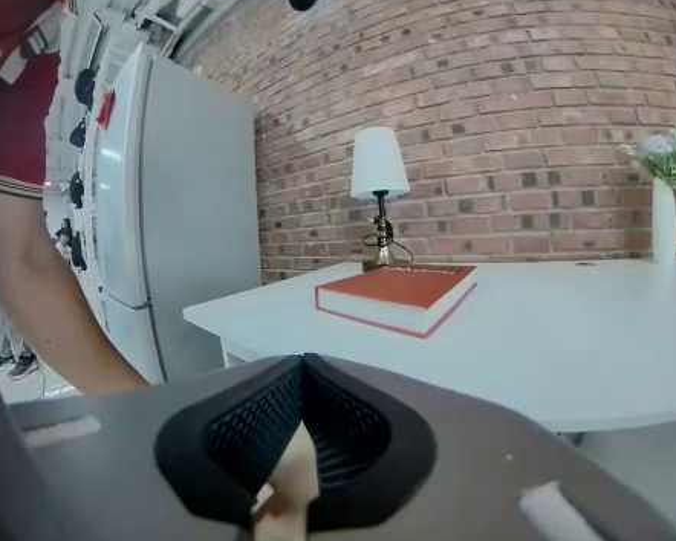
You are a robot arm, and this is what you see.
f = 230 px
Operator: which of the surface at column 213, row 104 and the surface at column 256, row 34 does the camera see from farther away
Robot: surface at column 256, row 34
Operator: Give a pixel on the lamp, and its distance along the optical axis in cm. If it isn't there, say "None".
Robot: column 378, row 191, 57.1cm
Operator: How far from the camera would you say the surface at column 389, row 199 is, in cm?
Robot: 75.0
